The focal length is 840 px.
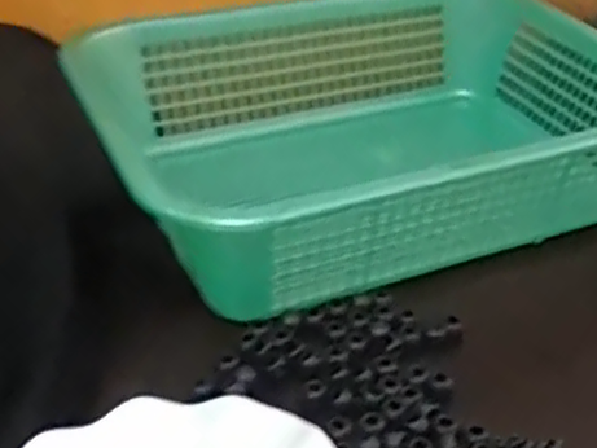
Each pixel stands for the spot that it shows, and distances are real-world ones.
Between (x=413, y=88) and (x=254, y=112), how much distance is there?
150mm

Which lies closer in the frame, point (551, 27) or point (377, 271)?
point (377, 271)

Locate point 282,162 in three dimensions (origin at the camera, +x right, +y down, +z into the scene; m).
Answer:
(-0.011, -0.048, 0.686)

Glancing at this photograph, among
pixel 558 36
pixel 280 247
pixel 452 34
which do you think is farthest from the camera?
pixel 452 34

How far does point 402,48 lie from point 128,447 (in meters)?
0.45

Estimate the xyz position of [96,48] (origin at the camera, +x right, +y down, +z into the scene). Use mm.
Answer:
(-137, -120, 620)

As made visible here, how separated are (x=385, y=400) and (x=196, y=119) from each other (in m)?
0.33

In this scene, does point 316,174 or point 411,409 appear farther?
point 316,174

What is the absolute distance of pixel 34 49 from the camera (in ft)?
1.97

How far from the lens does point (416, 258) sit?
1.764 ft

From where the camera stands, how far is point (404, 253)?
53.0 centimetres

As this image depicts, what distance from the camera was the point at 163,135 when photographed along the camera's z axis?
2.266 ft

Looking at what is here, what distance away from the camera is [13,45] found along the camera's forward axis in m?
0.60

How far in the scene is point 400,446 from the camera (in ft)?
1.38

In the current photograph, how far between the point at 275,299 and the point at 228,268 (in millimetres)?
33

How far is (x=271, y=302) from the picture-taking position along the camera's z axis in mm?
509

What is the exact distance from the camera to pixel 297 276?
0.50 metres

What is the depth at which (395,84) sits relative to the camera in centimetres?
75.5

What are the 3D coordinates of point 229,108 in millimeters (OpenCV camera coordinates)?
(-53, -92, 706)

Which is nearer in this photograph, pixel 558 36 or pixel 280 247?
pixel 280 247

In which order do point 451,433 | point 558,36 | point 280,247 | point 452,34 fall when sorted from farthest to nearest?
point 452,34
point 558,36
point 280,247
point 451,433

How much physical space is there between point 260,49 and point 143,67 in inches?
3.68

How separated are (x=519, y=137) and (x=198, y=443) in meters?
0.42
